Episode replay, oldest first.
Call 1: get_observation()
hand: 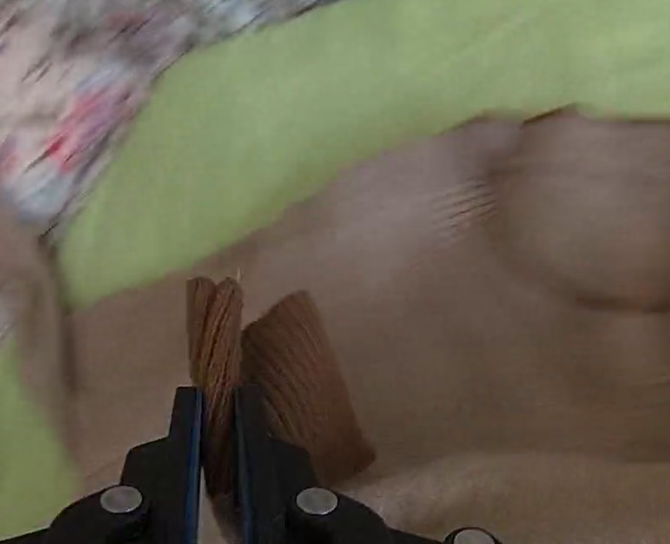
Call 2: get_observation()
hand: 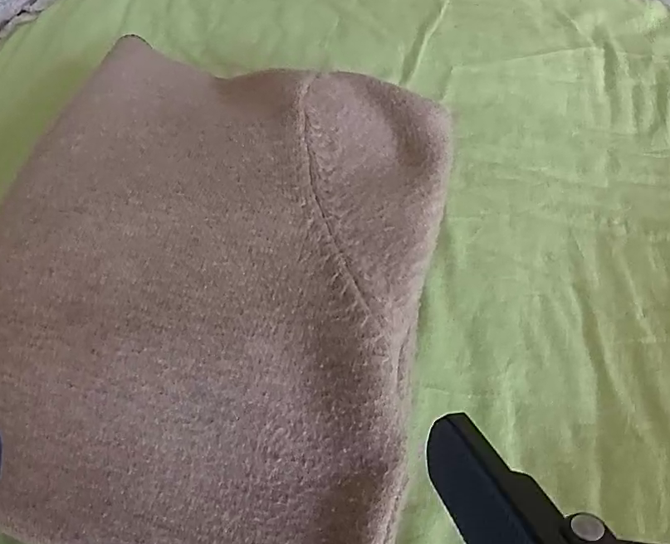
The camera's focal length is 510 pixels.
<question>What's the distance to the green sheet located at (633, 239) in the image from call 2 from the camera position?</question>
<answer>I'd estimate 27.9 cm.</answer>
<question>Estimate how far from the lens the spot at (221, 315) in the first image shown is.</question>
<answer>Roughly 13.2 cm.</answer>
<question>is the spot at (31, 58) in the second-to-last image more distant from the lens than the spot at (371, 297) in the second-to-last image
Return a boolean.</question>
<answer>True</answer>
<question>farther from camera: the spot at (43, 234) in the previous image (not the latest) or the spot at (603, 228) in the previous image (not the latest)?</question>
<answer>That's the spot at (43, 234) in the previous image (not the latest).</answer>
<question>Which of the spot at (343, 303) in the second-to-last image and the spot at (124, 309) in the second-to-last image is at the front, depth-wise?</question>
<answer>The spot at (343, 303) in the second-to-last image, it seems.</answer>
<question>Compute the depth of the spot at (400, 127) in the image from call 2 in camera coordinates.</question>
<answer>26.3 cm from the camera.</answer>
